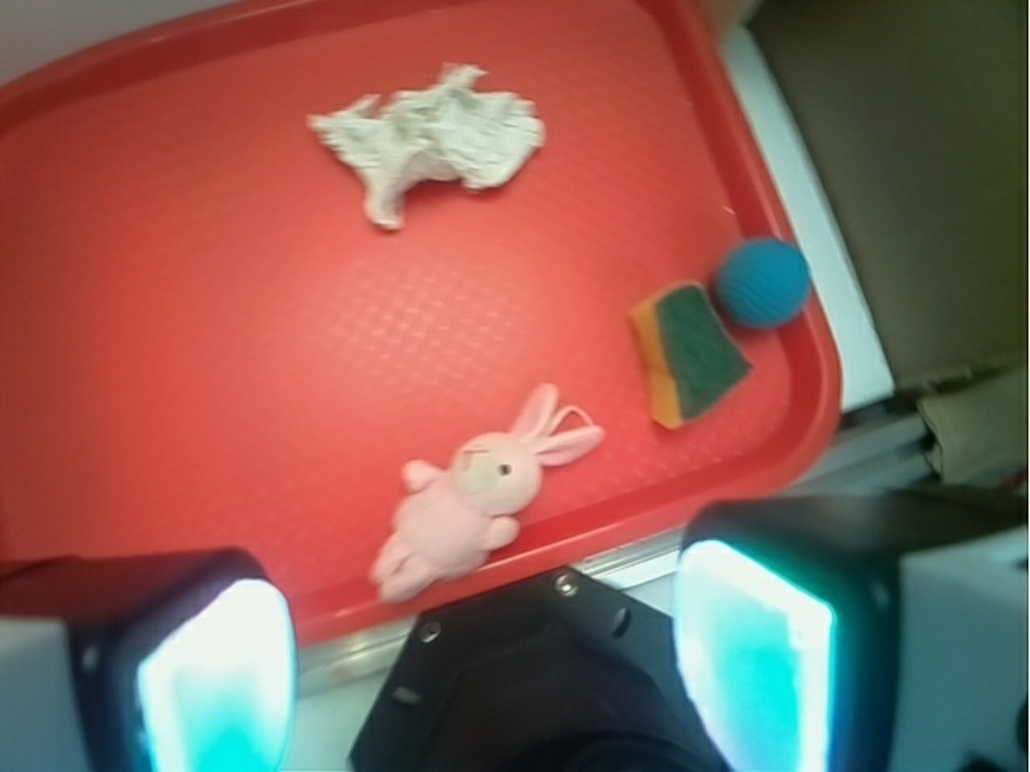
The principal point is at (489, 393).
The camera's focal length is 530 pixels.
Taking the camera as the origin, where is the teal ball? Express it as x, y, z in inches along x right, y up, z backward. (4.6, 1.9, -8.8)
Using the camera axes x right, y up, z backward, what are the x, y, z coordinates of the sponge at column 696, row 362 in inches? (3.4, 0.5, -8.7)
